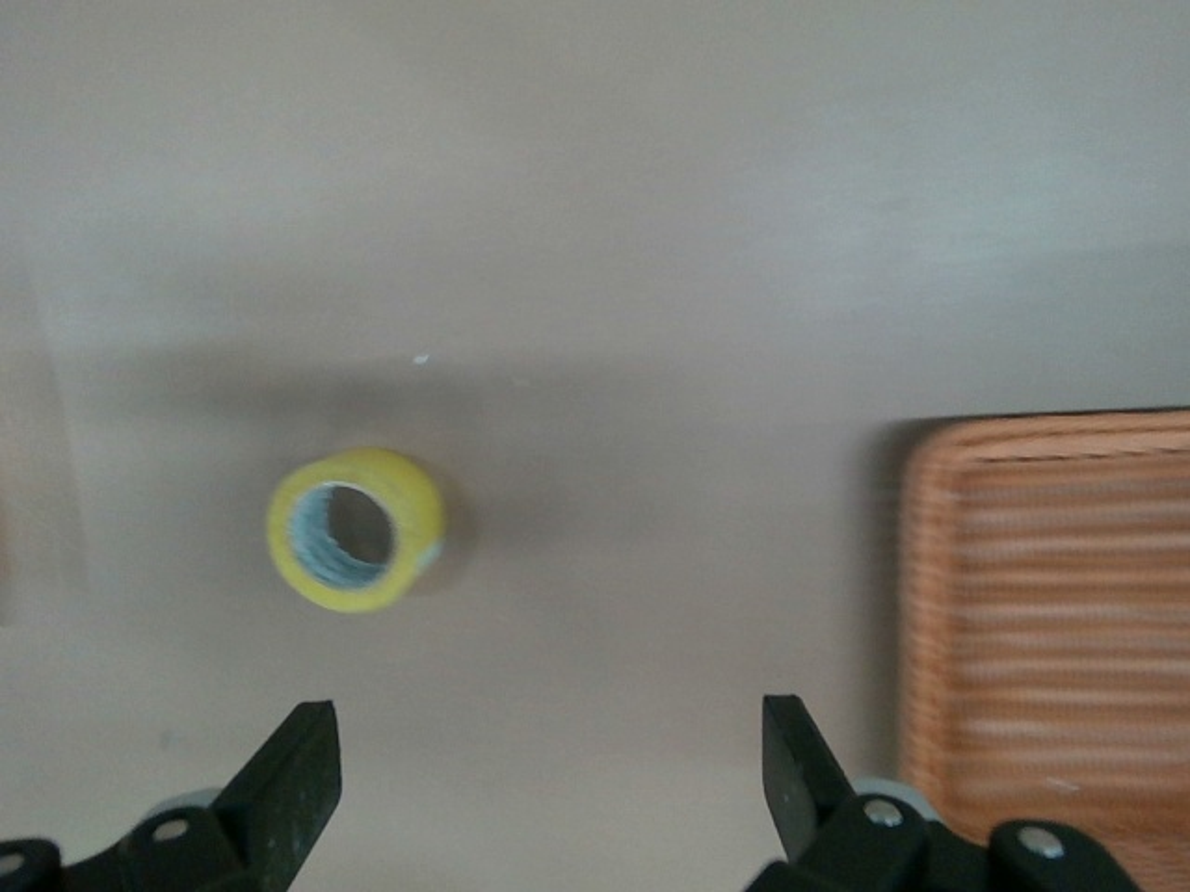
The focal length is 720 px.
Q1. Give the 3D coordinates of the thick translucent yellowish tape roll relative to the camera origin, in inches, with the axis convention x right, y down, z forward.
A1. [-6.9, 3.7, 19.4]

